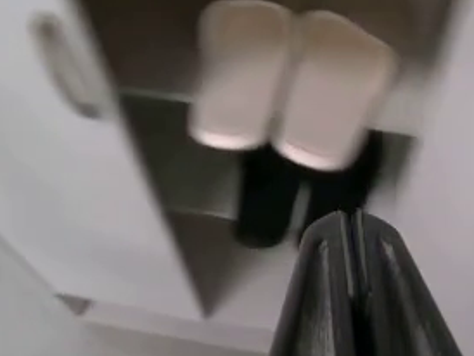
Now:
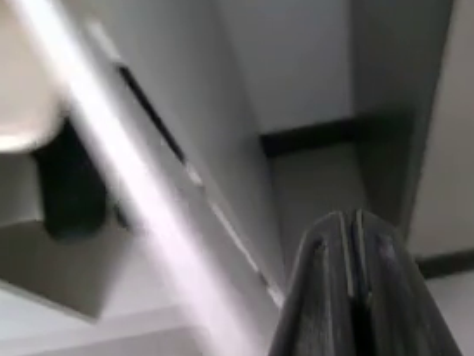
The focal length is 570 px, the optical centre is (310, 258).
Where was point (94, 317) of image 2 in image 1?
[207, 315]
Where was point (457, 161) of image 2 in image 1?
out of view
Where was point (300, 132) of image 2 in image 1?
hidden
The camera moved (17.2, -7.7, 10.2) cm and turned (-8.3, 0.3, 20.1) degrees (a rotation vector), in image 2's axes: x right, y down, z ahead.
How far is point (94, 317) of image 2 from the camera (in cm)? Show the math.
In image 1: (207, 315)
Lens distortion: small
Corrected for the turn = (207, 315) rotated by (8.3, -0.3, -20.1) degrees = (216, 266)
Shift in x = 216 - 94 = 122 px
Pixels from centre = 216 - 310 = -94 px
Depth = (focal length * move right - pixels from centre * move ahead) / shift = (570 * 17.2 - (-94) * 10.2) / 122 = (9804 - (-958.8)) / 122 = 10762.8 / 122 = 88.2 cm
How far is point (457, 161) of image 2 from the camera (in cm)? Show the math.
In image 1: out of view, so can't triangulate
Depth ~ 54.2 cm
